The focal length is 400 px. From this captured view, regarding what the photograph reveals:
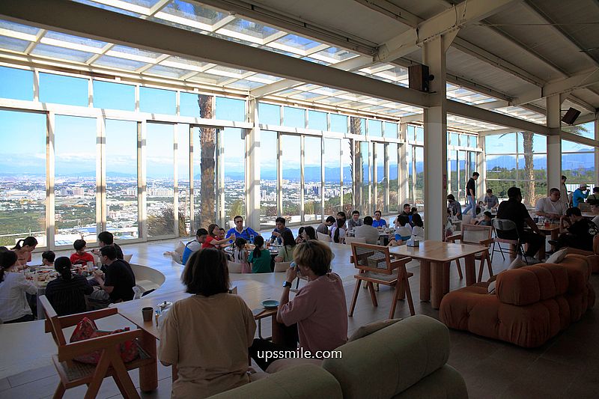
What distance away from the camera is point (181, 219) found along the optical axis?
11.4 metres

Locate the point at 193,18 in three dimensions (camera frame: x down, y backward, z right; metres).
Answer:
(-3.06, -6.77, -1.79)

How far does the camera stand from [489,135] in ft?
72.4

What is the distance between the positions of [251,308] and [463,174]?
68.9 feet

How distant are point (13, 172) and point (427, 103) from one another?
29.9 ft

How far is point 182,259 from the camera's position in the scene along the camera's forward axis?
7535 mm

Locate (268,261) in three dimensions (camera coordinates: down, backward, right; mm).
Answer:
(975, -6289, -488)

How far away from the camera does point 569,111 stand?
13445 mm

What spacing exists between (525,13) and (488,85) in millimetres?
4927

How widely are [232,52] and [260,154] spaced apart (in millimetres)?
7231

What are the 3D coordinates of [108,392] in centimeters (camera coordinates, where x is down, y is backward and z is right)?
(145, -301, -143)

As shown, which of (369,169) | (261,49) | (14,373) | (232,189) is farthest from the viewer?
(369,169)

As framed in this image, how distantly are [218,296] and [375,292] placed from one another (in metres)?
3.93

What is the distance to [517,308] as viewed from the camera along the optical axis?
12.2 ft

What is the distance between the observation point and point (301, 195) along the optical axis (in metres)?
14.3

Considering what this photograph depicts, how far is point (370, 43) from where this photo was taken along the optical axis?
8008 mm

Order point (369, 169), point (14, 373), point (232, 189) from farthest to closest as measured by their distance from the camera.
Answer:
point (369, 169) → point (232, 189) → point (14, 373)

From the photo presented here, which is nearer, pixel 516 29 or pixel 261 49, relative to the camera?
pixel 261 49

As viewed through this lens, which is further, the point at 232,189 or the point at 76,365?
the point at 232,189

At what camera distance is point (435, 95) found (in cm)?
790

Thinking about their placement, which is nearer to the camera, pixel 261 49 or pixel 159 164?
pixel 261 49

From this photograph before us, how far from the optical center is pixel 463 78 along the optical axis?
11.1m

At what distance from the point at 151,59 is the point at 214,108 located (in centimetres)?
297
